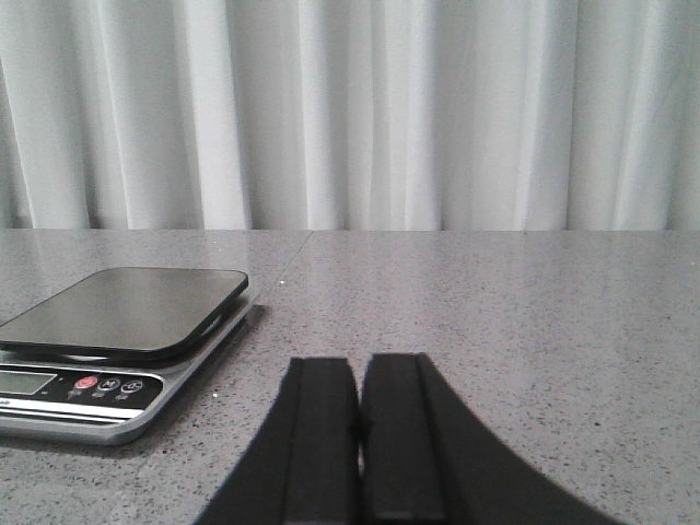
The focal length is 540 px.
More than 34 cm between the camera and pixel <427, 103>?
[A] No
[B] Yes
B
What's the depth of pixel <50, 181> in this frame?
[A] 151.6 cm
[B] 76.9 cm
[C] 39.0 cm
B
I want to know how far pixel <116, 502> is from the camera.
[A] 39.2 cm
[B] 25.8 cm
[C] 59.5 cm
B
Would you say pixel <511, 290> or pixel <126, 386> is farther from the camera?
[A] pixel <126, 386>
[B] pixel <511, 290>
B
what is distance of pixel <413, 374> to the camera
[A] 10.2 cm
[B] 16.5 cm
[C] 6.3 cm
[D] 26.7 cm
A
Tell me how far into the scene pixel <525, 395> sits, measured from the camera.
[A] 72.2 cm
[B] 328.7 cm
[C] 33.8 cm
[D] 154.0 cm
C
